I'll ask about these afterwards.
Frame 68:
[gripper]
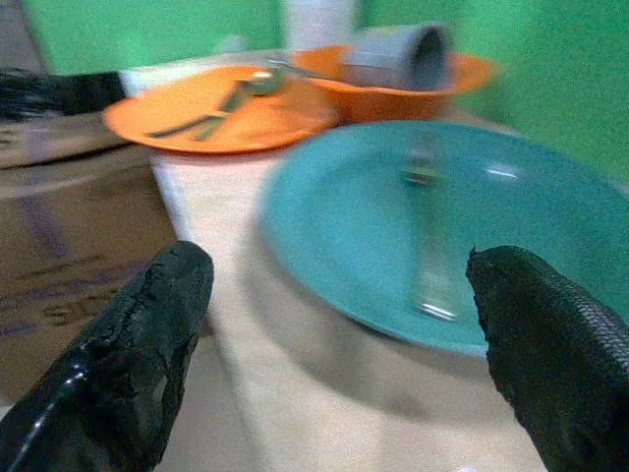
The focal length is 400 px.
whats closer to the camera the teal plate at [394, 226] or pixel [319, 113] teal plate at [394, 226]
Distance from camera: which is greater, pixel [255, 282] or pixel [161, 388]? pixel [255, 282]
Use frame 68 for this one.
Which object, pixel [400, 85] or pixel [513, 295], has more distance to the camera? pixel [400, 85]
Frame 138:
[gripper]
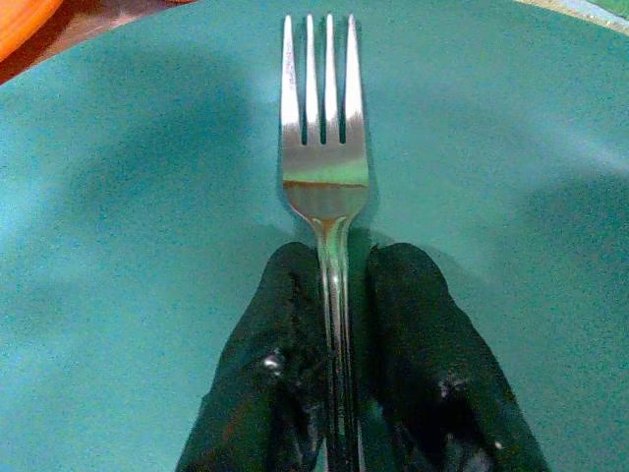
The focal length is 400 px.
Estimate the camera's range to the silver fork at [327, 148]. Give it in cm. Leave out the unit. 10.6
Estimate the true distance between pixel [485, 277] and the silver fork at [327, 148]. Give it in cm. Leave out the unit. 5.2
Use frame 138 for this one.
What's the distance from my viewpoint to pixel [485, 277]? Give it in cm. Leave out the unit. 9.6
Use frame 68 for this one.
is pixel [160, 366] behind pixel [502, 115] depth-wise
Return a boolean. False
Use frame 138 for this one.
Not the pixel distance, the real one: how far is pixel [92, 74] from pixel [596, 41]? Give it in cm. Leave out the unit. 12.6
